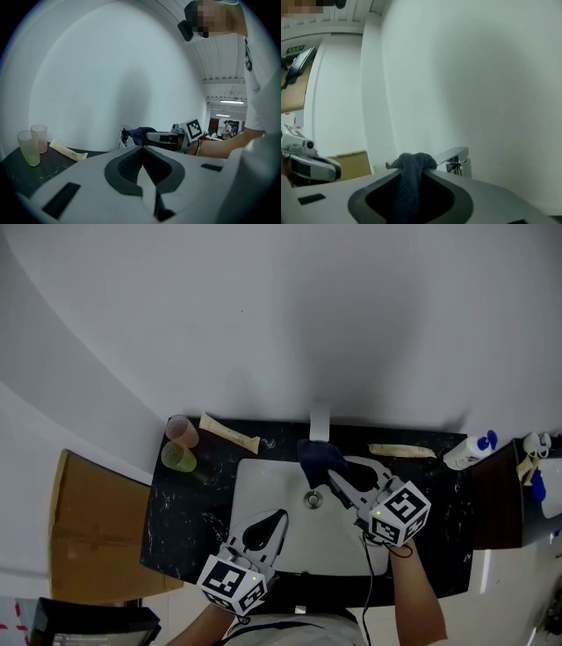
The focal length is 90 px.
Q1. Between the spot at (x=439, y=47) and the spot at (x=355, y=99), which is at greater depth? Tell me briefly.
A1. The spot at (x=355, y=99), by depth.

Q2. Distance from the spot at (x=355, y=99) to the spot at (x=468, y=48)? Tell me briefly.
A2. About 105.3 cm.

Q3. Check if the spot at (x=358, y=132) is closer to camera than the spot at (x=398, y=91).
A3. No.

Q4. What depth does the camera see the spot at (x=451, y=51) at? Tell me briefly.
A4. About 25.8 cm.

